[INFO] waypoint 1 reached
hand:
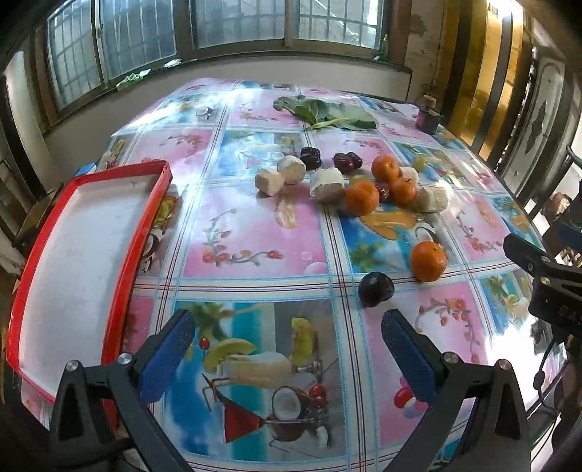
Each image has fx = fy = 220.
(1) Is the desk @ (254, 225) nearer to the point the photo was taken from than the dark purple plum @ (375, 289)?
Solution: Nope.
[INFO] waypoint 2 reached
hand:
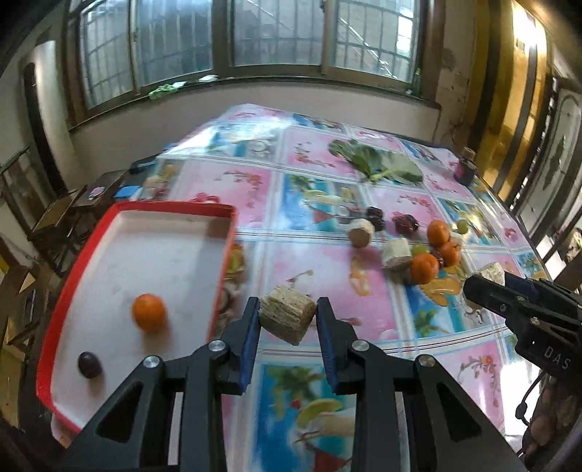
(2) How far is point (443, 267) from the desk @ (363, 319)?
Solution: 0.147 m.
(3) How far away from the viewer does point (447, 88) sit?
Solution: 0.879 m.
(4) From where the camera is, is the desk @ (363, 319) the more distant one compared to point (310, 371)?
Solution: Yep.
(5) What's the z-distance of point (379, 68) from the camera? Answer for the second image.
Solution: 1.050 m.
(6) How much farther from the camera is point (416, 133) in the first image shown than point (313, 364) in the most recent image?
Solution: 0.232 m.
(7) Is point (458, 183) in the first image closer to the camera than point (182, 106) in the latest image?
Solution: Yep.
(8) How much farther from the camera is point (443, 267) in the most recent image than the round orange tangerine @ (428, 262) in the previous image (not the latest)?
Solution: 0.085 m.
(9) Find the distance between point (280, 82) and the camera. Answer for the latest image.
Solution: 1.003 m.
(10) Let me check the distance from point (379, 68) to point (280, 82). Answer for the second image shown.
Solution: 0.708 m.
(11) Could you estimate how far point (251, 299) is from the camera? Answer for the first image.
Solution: 0.168 m.
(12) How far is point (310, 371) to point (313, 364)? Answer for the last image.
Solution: 0.007 m.
